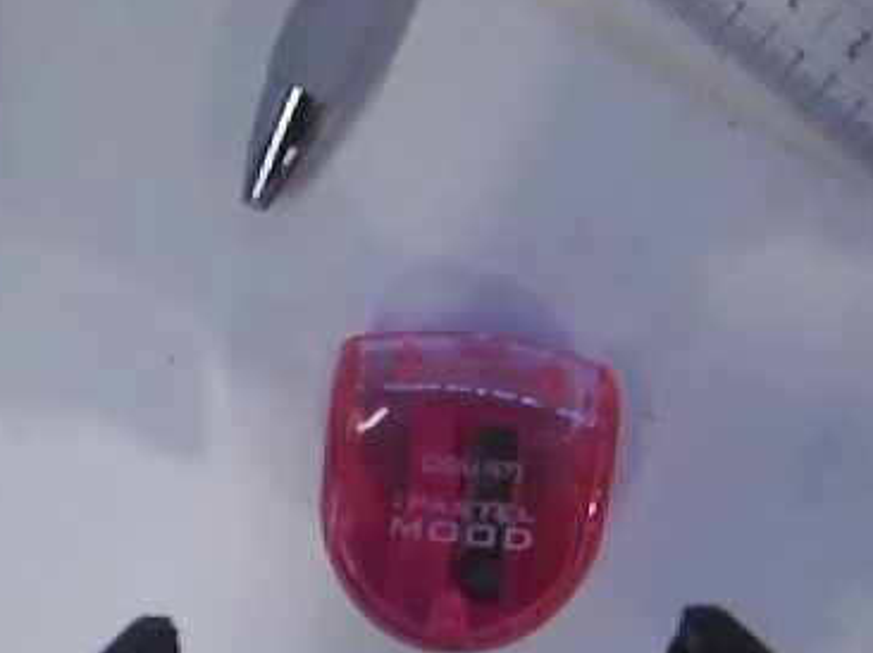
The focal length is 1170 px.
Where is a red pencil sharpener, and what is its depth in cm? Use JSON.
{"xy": [473, 444], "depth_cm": 14.5}
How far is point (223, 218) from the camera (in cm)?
15.4
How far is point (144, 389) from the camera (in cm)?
16.1
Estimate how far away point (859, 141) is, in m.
0.149
